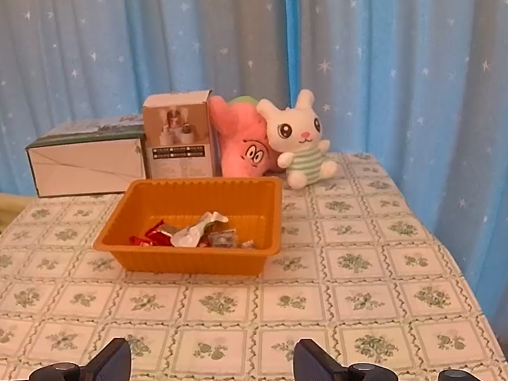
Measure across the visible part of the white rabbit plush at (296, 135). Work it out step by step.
Actual size: about 15.8 cm
Opposite edges: (287, 109), (313, 182)
Size in pixels = sqrt((313 - 287)^2 + (182 - 109)^2) = 77 px
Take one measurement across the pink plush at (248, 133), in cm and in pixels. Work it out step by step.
Actual size: about 10.2 cm
Opposite edges: (218, 139), (266, 130)
Size in pixels = sqrt((266 - 218)^2 + (139 - 130)^2) = 49 px
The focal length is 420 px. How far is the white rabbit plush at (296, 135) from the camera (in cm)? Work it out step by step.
Depth = focal length * actual size / size in pixels = 420 * 15.8 / 77 = 86.2 cm
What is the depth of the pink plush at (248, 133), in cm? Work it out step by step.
Depth = focal length * actual size / size in pixels = 420 * 10.2 / 49 = 87.4 cm
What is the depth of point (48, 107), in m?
1.27
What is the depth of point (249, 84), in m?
0.97
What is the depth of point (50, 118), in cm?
129.5
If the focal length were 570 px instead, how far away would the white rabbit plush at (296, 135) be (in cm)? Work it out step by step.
Depth = focal length * actual size / size in pixels = 570 * 15.8 / 77 = 117.0 cm
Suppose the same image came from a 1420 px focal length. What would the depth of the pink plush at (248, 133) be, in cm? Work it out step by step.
Depth = focal length * actual size / size in pixels = 1420 * 10.2 / 49 = 295.6 cm
